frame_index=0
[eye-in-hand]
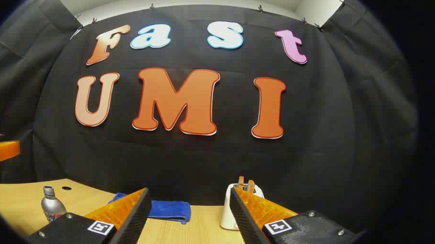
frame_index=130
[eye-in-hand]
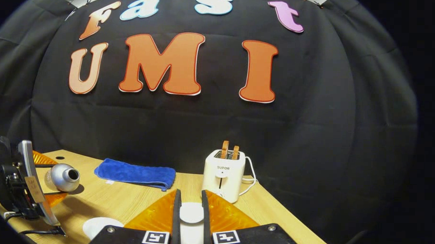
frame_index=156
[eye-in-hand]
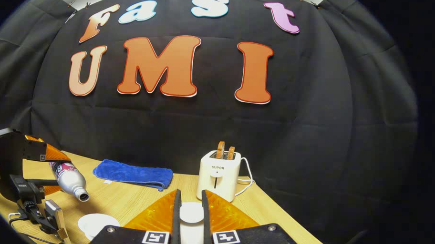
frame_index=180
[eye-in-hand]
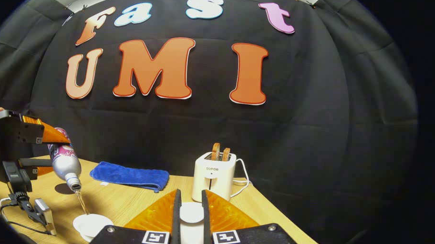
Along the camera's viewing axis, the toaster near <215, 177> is 40.4 cm out.
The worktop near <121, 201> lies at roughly 34.7 cm from the camera.
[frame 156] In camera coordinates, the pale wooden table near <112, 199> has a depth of 33.2 cm.
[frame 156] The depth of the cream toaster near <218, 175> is 40.6 cm.
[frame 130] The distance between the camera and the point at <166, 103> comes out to 58.6 cm.
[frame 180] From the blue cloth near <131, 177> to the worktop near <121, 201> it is 17.4 cm.
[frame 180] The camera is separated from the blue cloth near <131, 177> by 51.0 cm.
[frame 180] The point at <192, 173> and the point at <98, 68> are 75.9 cm apart.
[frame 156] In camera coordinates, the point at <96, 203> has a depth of 28.3 cm.
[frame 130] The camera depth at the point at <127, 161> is 61.2 cm.
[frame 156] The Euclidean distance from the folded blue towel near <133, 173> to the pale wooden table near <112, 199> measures 19.7 cm.
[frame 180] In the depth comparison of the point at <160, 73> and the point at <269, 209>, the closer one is the point at <269, 209>.
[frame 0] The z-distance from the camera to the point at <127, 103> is 60.2 cm.
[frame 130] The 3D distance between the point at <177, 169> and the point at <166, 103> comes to 33.6 cm.
